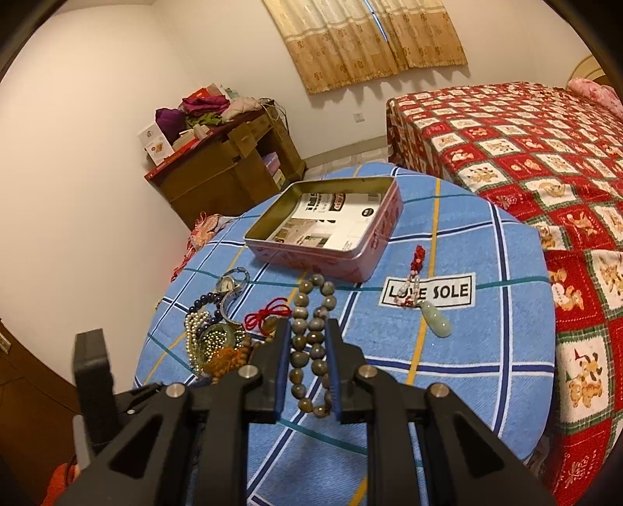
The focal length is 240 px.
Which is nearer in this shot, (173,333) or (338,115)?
(173,333)

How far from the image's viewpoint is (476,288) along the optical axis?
0.179m

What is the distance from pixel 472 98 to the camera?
0.631 meters

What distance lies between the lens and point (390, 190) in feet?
0.916

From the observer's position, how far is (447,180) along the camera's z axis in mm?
437

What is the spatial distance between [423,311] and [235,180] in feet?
4.008

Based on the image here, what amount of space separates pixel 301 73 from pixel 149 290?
2019 mm

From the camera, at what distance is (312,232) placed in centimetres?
36.7

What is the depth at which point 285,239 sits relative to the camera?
1.262ft

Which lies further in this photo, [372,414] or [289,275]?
[289,275]

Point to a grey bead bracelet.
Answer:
[314,339]

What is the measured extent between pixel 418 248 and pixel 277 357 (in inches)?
8.30

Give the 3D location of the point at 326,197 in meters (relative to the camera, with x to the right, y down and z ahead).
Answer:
(0.039, -0.119, 0.402)

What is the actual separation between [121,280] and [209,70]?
200.0 centimetres

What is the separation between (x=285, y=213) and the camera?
422 millimetres

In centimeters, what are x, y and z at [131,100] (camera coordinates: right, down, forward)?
(-118.9, -113.6, 100.3)

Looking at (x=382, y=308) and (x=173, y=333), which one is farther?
(x=173, y=333)

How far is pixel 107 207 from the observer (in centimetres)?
93.2
